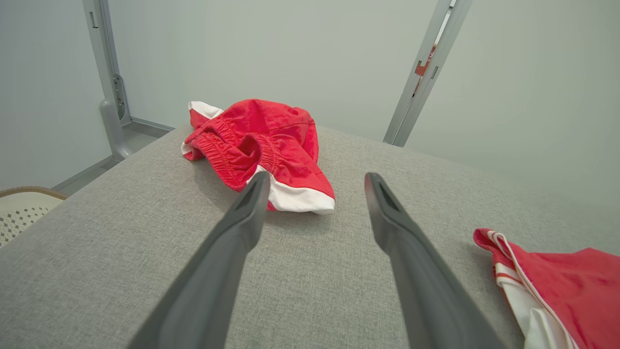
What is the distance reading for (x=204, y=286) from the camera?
0.194ft

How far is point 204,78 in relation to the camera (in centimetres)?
79.9

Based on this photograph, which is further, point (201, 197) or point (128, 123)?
point (128, 123)

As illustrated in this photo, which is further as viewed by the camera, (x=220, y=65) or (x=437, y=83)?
(x=220, y=65)

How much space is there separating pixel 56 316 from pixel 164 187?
14.2 cm

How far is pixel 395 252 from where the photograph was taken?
0.246 ft

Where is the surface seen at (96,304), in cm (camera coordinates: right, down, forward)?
(-15.7, 10.2, 16.6)

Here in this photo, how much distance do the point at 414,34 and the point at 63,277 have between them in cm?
79.6

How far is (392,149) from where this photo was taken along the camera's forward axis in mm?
463

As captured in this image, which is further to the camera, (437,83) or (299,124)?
(437,83)

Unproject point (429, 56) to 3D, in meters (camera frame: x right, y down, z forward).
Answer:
(0.336, -0.307, 0.647)

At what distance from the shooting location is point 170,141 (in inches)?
14.21

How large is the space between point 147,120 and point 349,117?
31.50 inches

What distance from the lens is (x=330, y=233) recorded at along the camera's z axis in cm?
24.9

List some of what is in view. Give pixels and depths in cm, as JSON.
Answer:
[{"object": "folded garment", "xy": [567, 286], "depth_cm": 21.5}]

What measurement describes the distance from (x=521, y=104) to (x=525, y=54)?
139 millimetres

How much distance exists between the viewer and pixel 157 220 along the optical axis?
23.0 centimetres

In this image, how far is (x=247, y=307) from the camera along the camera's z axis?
0.18 metres
